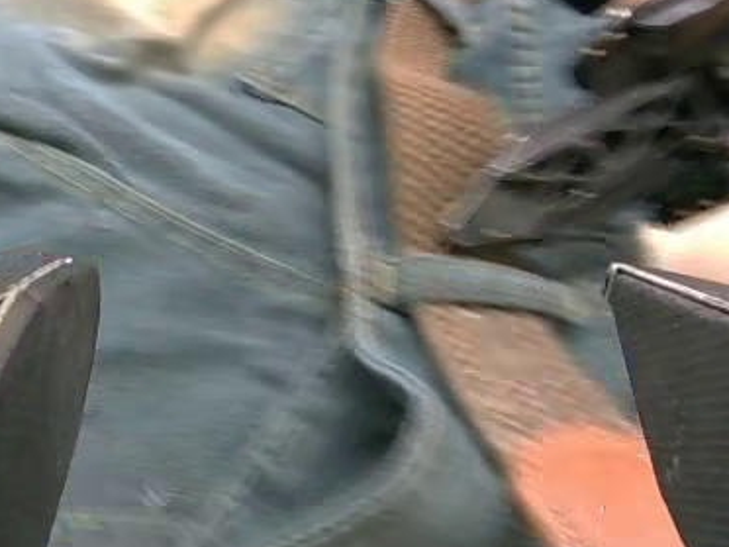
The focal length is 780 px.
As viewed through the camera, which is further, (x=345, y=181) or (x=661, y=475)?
(x=345, y=181)

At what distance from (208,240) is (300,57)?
12.2cm

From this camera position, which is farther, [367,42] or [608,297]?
[367,42]

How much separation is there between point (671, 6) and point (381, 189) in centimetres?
9.7

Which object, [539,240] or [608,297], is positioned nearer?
[608,297]

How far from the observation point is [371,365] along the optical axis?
0.201 meters

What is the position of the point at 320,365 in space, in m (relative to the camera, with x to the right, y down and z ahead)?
(-0.012, 0.024, 0.204)

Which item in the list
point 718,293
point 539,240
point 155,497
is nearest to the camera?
point 718,293

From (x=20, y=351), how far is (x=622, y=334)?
7.3 cm

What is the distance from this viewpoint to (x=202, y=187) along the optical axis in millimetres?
245

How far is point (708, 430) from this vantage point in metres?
0.082

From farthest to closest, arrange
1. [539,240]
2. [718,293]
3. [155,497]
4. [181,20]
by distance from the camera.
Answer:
[181,20] > [539,240] > [155,497] > [718,293]

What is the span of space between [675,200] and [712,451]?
15.9cm

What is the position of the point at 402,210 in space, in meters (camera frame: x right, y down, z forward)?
(0.011, -0.019, 0.242)

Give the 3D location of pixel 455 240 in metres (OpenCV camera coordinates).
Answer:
(0.026, -0.010, 0.232)

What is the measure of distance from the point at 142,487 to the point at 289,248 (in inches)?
3.57

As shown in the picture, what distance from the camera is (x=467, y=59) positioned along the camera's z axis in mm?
306

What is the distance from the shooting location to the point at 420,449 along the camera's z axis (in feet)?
0.593

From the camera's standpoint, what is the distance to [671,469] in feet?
0.296

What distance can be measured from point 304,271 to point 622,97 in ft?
0.335

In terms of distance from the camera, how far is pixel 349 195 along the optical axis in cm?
25.0

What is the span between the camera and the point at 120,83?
0.281 metres

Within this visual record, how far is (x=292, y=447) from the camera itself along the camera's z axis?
0.185m
